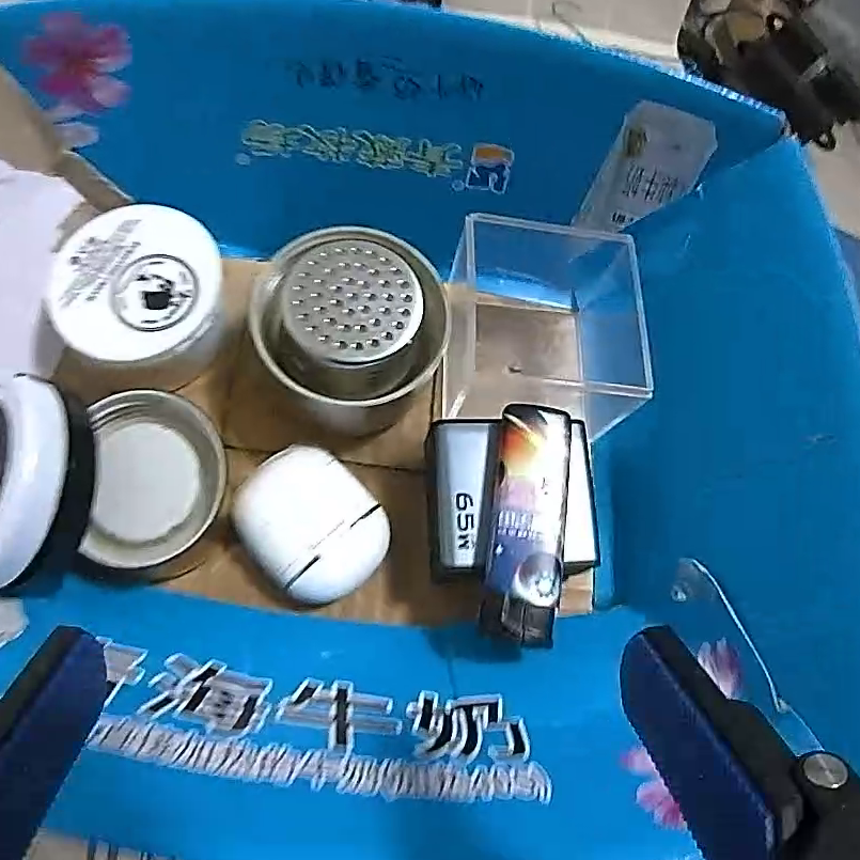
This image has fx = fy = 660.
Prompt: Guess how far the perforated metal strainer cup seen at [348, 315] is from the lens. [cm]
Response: I'd estimate 20.8 cm.

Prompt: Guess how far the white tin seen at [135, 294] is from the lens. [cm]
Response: I'd estimate 21.8 cm.

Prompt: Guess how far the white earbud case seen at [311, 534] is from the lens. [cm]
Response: I'd estimate 21.6 cm.

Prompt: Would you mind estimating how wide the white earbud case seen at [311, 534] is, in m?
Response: Around 0.054 m across.

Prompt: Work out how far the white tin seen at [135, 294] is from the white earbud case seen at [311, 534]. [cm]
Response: roughly 10.4 cm

